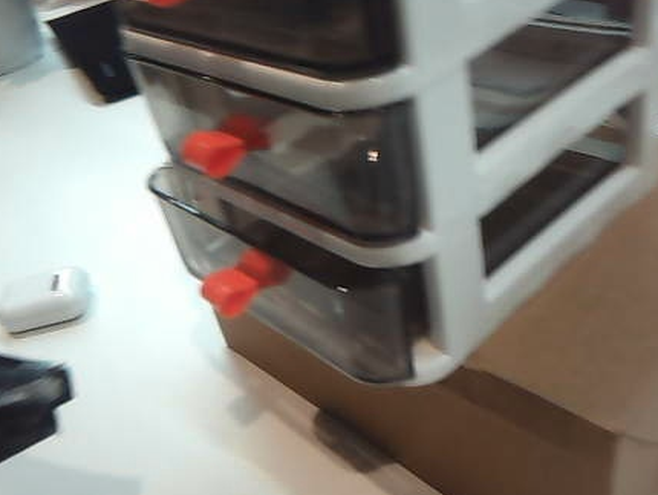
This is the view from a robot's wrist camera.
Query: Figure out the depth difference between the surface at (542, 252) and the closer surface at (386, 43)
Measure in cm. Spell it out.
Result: eight centimetres
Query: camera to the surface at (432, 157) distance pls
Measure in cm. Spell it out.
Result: nineteen centimetres
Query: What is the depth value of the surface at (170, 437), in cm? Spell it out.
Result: thirty-five centimetres
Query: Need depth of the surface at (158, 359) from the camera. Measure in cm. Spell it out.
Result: forty centimetres
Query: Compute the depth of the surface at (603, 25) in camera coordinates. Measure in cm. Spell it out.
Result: twenty-five centimetres
